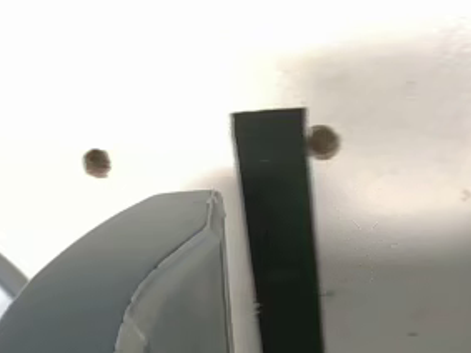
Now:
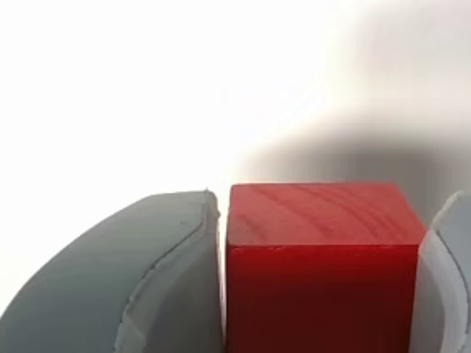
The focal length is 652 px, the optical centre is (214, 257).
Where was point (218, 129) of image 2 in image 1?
out of view
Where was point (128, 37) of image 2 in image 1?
out of view
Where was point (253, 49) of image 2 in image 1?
out of view
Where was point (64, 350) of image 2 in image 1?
on the gripper
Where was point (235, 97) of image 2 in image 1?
out of view
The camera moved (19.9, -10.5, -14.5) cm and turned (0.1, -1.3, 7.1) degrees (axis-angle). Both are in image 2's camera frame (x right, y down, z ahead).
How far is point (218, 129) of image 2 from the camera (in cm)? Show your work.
Same point in image 1: out of view, so can't triangulate
Depth ≈ 23.1 cm
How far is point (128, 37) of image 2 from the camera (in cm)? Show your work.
Same point in image 1: out of view, so can't triangulate
Depth ≈ 22.2 cm
